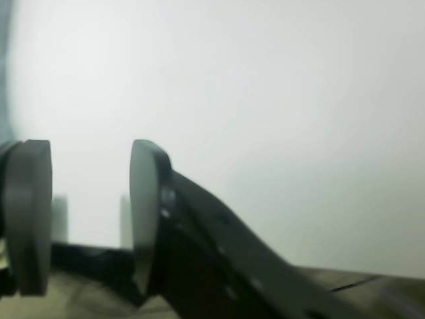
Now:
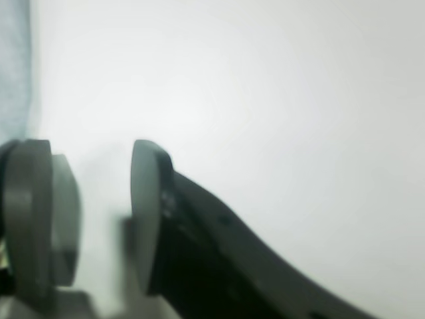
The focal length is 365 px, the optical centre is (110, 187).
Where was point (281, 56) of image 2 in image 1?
out of view
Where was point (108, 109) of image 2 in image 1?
out of view
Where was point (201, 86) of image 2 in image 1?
out of view
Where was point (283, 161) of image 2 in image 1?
out of view
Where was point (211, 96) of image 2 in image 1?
out of view
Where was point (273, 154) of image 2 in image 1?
out of view
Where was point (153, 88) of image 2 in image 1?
out of view
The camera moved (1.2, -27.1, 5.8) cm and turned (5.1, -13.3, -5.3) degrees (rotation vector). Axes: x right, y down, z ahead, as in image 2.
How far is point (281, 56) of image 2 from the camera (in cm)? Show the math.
In image 1: out of view, so can't triangulate
Estimated depth ≈ 13.1 cm
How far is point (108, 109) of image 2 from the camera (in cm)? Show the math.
In image 1: out of view, so can't triangulate
Estimated depth ≈ 14.0 cm
